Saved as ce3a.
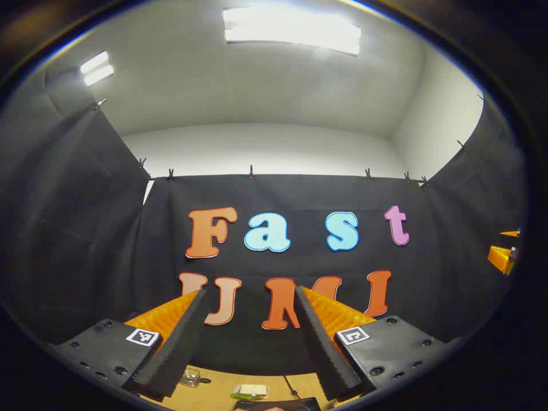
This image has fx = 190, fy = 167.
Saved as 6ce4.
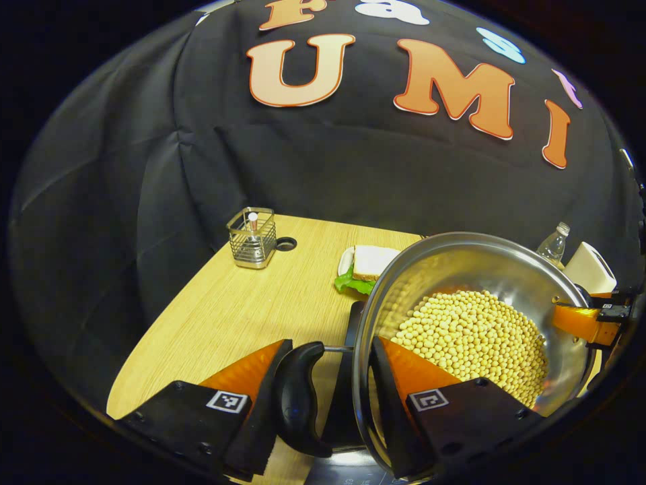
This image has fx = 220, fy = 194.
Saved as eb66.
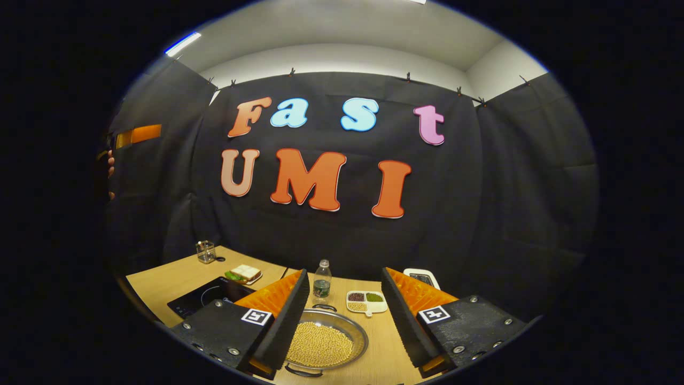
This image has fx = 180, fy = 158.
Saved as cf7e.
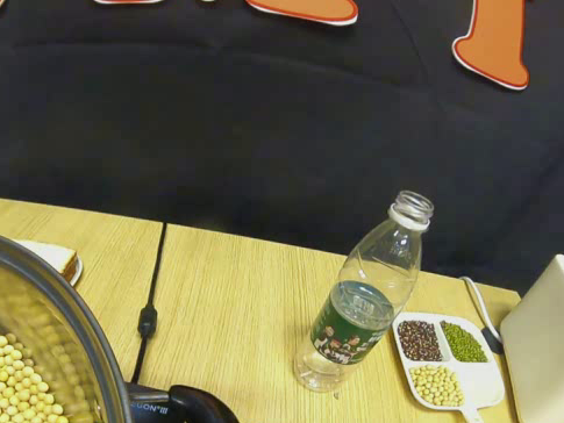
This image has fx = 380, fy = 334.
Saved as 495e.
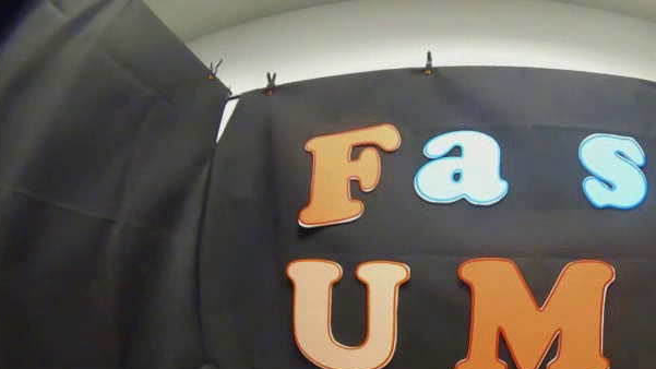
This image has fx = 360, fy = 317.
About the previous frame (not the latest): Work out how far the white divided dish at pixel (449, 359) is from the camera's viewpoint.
0.326 meters from the camera.
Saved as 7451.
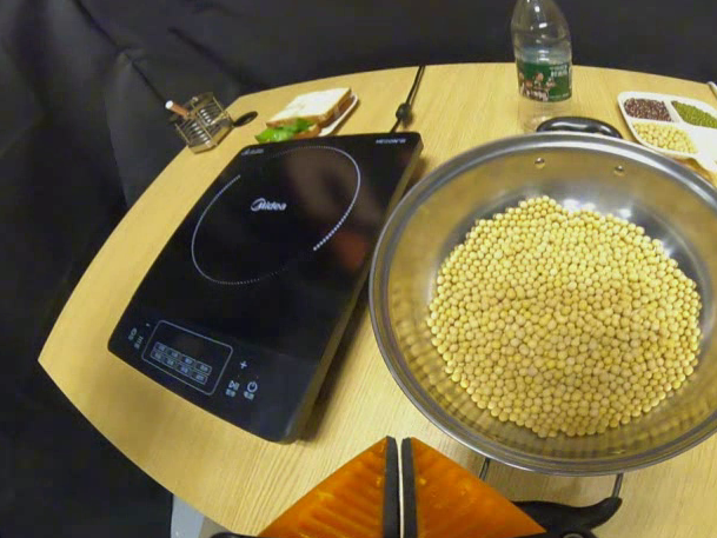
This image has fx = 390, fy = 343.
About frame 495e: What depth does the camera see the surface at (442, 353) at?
About 0.606 meters from the camera.
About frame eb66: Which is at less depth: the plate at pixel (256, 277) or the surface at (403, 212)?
That would be the plate at pixel (256, 277).
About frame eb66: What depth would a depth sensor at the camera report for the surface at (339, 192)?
About 0.756 meters.
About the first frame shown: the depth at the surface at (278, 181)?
Its depth is about 1.027 meters.
